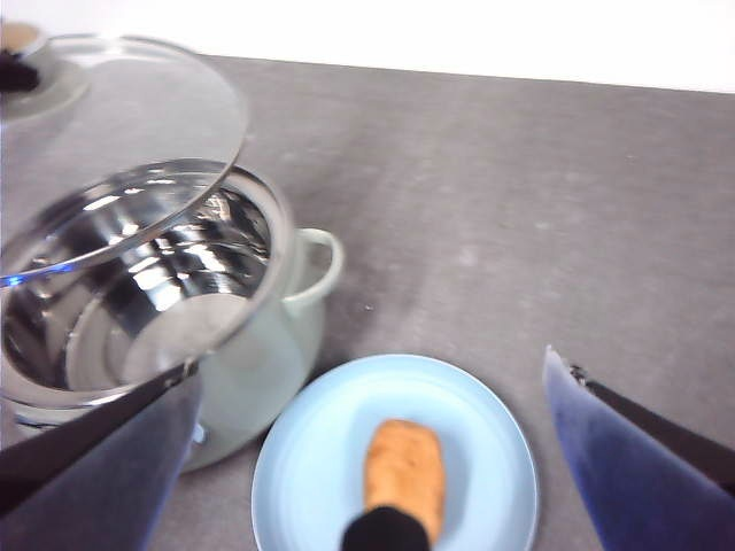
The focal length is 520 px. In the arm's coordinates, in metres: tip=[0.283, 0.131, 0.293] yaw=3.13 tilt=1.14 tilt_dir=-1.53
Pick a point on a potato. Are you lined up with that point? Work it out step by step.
Potato: pixel (404, 471)
Going straight down, the gripper lands: below the picture
Gap right in the picture ≈ -0.001 m
Gap up in the picture ≈ 0.067 m
Picture right, in the arm's axes = (cos(yaw), sin(yaw)) = (cos(3.13), sin(3.13)) = (-1.000, 0.012)
Picture up, in the arm's axes = (-sin(yaw), cos(yaw)) = (-0.012, -1.000)
Move = gap right · picture right + gap up · picture up = -0.001 · (-1.000, 0.012) + 0.067 · (-0.012, -1.000) = (0.000, -0.067) m
Goal = tip + move = (0.283, 0.131) + (0.000, -0.067) = (0.283, 0.064) m
Length of the move = √(0.000² + (-0.067)²) = 0.067 m
Lined up (within 0.02 m)? 0.067 ≥ 0.02, so no
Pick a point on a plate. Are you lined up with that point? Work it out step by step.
Plate: pixel (459, 426)
Going straight down, the gripper lands: below the picture
Gap right in the picture ≈ 0.042 m
Gap up in the picture ≈ 0.121 m
Picture right, in the arm's axes = (cos(yaw), sin(yaw)) = (cos(3.13), sin(3.13)) = (-1.000, 0.012)
Picture up, in the arm's axes = (-sin(yaw), cos(yaw)) = (-0.012, -1.000)
Move = gap right · picture right + gap up · picture up = 0.042 · (-1.000, 0.012) + 0.121 · (-0.012, -1.000) = (-0.043, -0.120) m
Goal = tip + move = (0.283, 0.131) + (-0.043, -0.120) = (0.240, 0.011) m
Length of the move = √((-0.043)² + (-0.120)²) = 0.127 m
Lined up (within 0.02 m)? 0.127 ≥ 0.02, so no
